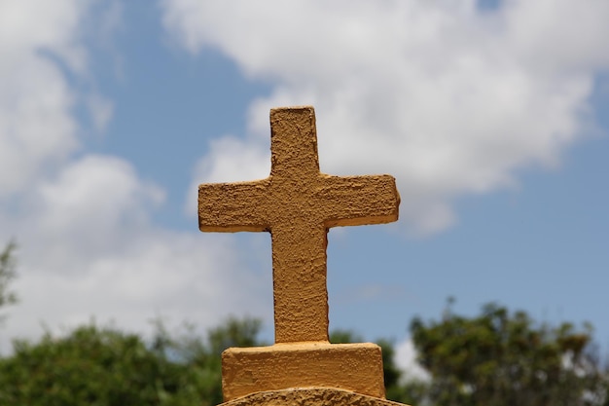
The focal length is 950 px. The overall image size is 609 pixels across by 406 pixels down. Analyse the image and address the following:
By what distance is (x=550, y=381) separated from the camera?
77.9 feet

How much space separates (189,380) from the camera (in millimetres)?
16141

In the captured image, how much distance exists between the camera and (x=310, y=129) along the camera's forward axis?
5.27 metres

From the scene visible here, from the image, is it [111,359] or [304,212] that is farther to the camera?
[111,359]

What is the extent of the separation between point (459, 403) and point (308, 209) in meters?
19.6

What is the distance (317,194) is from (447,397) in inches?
763

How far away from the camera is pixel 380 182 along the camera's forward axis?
16.8ft

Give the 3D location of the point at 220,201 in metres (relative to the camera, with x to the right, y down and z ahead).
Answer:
(-0.46, -0.01, 5.20)

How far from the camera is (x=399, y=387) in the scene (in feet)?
62.9

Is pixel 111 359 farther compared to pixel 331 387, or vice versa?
pixel 111 359

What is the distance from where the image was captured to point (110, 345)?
16.6 metres

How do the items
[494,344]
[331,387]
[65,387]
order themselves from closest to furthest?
[331,387] < [65,387] < [494,344]

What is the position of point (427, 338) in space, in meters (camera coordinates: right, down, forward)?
(3.20, 3.52, 24.84)

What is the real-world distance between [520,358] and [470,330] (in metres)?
1.43

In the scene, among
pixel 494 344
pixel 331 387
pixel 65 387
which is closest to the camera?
pixel 331 387

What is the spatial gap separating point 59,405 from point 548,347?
13085 millimetres

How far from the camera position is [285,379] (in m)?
4.80

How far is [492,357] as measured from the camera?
24.0m

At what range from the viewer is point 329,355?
4781 millimetres

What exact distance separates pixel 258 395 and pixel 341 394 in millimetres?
405

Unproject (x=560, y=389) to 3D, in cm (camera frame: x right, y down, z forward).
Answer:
(633, 461, 2355)

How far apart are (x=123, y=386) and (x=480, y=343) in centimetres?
1123

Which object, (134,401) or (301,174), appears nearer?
(301,174)
